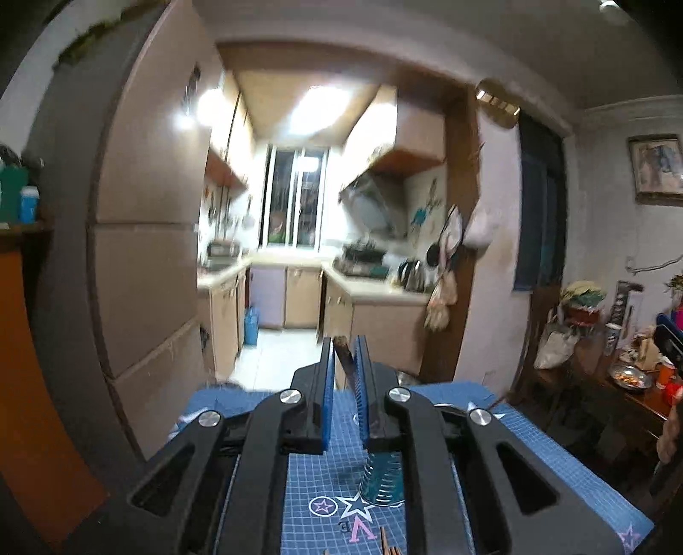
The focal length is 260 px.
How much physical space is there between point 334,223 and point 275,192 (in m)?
0.851

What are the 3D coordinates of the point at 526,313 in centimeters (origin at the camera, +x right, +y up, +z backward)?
(123.1, -20.3, -144.4)

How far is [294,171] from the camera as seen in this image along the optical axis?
123.16 inches

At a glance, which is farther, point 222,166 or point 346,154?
point 346,154

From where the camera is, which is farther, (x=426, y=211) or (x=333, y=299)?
(x=333, y=299)

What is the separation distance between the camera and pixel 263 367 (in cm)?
204.1

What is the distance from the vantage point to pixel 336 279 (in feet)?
6.408

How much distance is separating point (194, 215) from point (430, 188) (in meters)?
1.505

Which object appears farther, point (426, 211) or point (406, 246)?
point (406, 246)

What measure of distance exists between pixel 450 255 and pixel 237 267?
67.84 inches

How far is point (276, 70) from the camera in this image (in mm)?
1116

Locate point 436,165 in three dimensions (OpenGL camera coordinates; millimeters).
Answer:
(628, 791, -1567)

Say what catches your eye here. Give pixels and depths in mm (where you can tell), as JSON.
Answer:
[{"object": "chopstick", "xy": [344, 359]}, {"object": "holder", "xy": [381, 480], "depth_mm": 280}, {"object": "chopsticks", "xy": [384, 541]}]

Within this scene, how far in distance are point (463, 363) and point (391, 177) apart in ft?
4.982

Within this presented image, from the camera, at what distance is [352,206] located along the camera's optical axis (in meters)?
2.914

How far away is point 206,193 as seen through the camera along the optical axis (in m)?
2.386

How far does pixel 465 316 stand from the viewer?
4.311ft

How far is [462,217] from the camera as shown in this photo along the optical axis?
130.3cm
